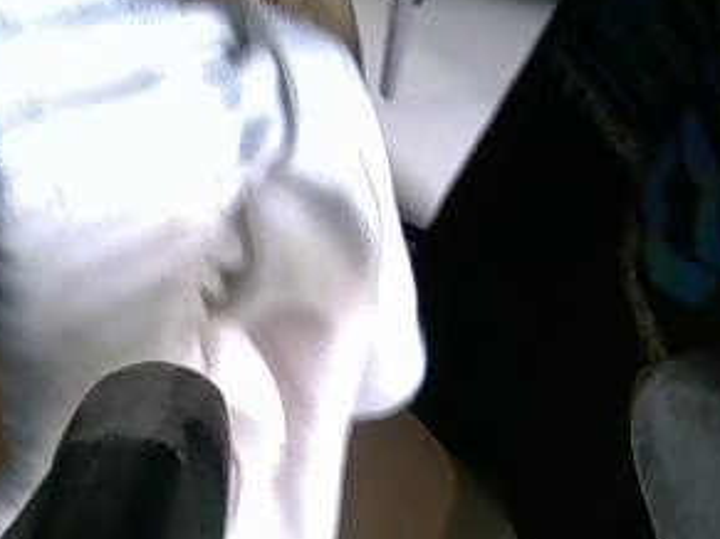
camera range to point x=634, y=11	497 mm
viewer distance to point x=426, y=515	850 mm
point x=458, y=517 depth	853 mm
